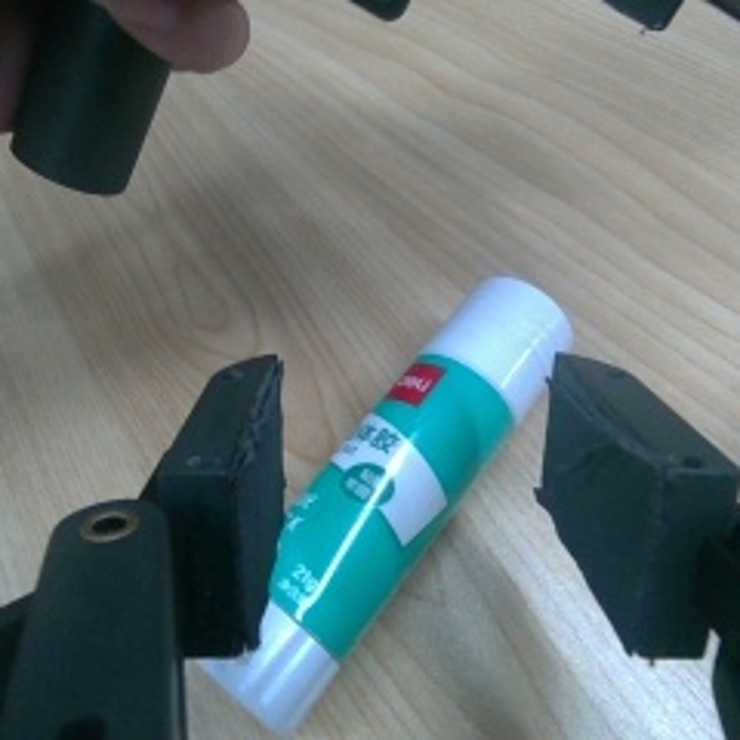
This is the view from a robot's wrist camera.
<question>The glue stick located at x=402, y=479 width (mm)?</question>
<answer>About 23mm.</answer>
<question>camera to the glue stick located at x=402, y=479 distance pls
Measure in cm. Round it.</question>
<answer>About 12cm.</answer>
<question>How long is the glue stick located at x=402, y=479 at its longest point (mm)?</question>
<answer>About 97mm.</answer>
